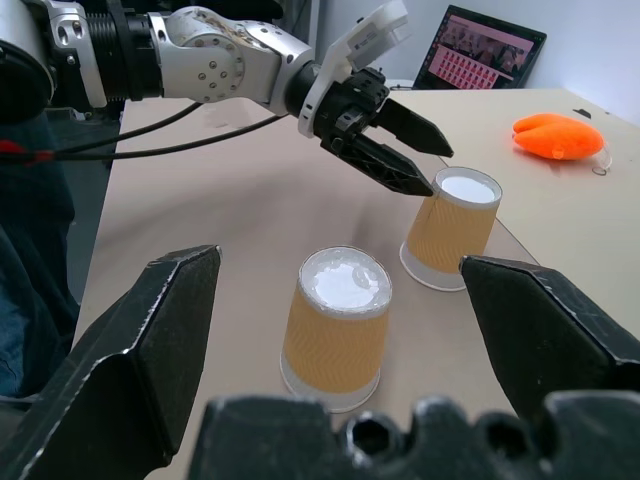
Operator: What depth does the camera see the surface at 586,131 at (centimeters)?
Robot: 52.3
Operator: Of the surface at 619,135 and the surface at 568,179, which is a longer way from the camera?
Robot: surface at 619,135
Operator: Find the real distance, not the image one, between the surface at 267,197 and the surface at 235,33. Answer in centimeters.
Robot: 15.5
